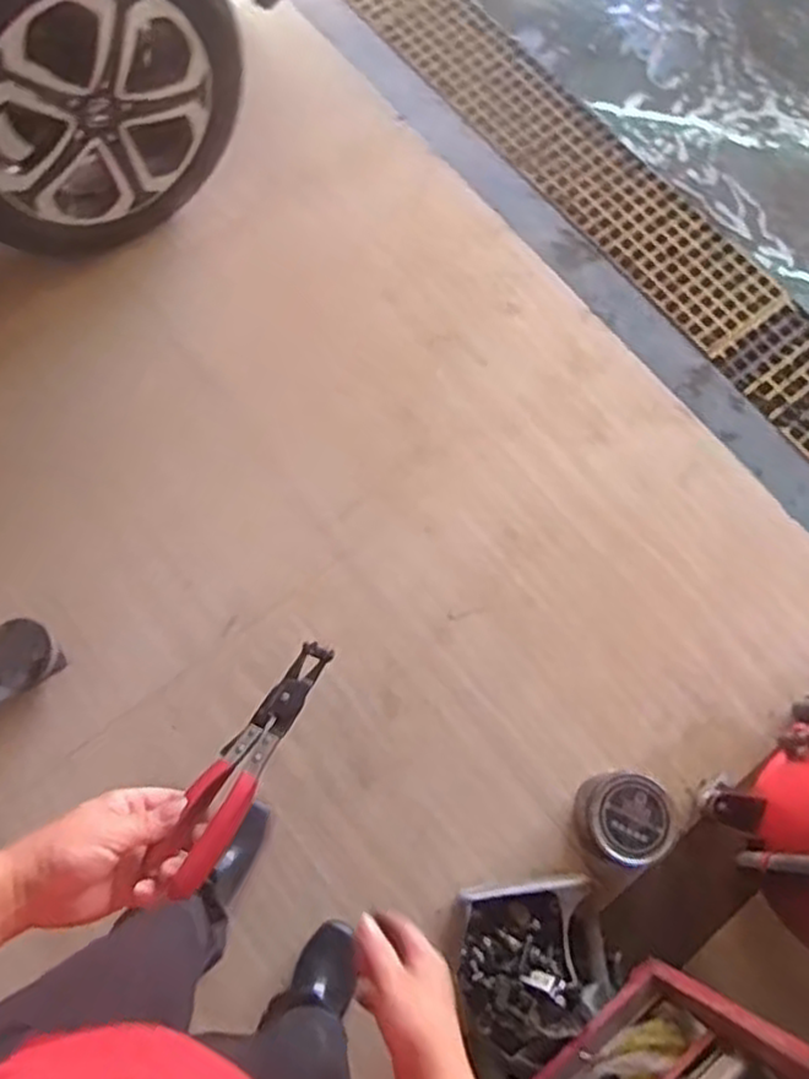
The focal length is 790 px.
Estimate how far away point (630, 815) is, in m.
1.290
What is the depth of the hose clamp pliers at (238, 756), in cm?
59.8
